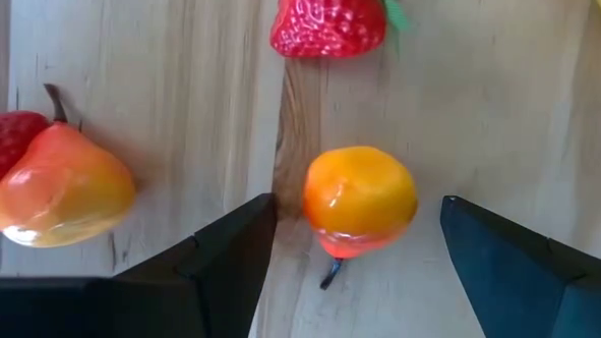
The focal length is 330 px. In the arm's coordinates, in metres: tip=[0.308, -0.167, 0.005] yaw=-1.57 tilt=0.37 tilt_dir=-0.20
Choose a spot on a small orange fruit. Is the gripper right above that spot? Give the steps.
Small orange fruit: at (360, 200)
Where the gripper would land: (358, 214)
Offset right in the image ≈ -0.004 m
Offset up in the image ≈ 0.008 m
Image right, in the arm's axes = (cos(yaw), sin(yaw)) = (cos(-1.57), sin(-1.57)) = (0.001, -1.000)
Image up, in the arm's axes = (-sin(yaw), cos(yaw)) = (1.000, 0.001)
Move = offset right * image right + offset up * image up = -0.004 * (0.001, -1.000) + 0.008 * (1.000, 0.001) = (0.008, 0.004) m
New position = tip + move = (0.308, -0.167) + (0.008, 0.004) = (0.316, -0.163) m
Length of the move = sqrt(0.008^2 + 0.004^2) = 0.009 m
Lined up (within 0.02 m)? 0.009 < 0.02, so yes
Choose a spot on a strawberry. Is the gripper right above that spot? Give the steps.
Strawberry: at (328, 16)
Where the gripper would land: (358, 214)
Offset right in the image ≈ -0.012 m
Offset up in the image ≈ 0.051 m
Image right, in the arm's axes = (cos(yaw), sin(yaw)) = (cos(-1.57), sin(-1.57)) = (0.001, -1.000)
Image up, in the arm's axes = (-sin(yaw), cos(yaw)) = (1.000, 0.001)
Move = offset right * image right + offset up * image up = -0.012 * (0.001, -1.000) + 0.051 * (1.000, 0.001) = (0.051, 0.012) m
New position = tip + move = (0.308, -0.167) + (0.051, 0.012) = (0.359, -0.155) m
Length of the move = sqrt(0.051^2 + 0.012^2) = 0.052 m
Lined up (within 0.02 m)? 0.052 >= 0.02, so no
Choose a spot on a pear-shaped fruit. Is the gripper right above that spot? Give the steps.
Pear-shaped fruit: at (63, 193)
Where the gripper would land: (358, 214)
Offset right in the image ≈ -0.077 m
Offset up in the image ≈ 0.010 m
Image right, in the arm's axes = (cos(yaw), sin(yaw)) = (cos(-1.57), sin(-1.57)) = (0.001, -1.000)
Image up, in the arm's axes = (-sin(yaw), cos(yaw)) = (1.000, 0.001)
Move = offset right * image right + offset up * image up = -0.077 * (0.001, -1.000) + 0.010 * (1.000, 0.001) = (0.010, 0.077) m
New position = tip + move = (0.308, -0.167) + (0.010, 0.077) = (0.318, -0.090) m
Length of the move = sqrt(0.010^2 + 0.077^2) = 0.078 m
Lined up (within 0.02 m)? 0.078 >= 0.02, so no
